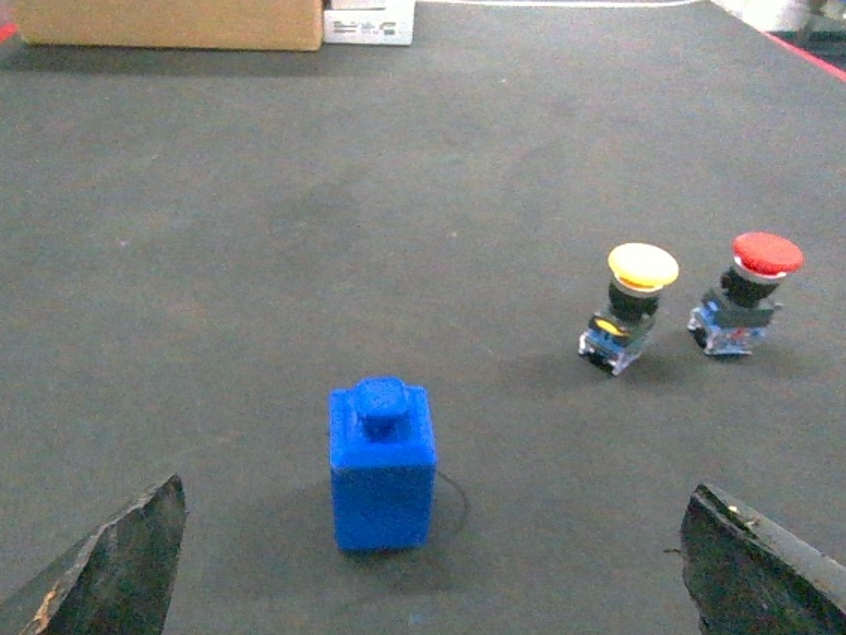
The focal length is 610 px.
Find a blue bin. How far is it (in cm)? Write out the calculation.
Pixel: (381, 421)
Edges: (330, 463), (435, 463)
Apparent size = 435 - 330 = 105 px
Physical size ≈ 4.4 cm
Distance from the camera = focal length * physical size / apparent size = 610 * 4.4 / 105 = 25.6 cm
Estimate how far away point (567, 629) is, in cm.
27.2
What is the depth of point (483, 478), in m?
0.331
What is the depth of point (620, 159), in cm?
64.9
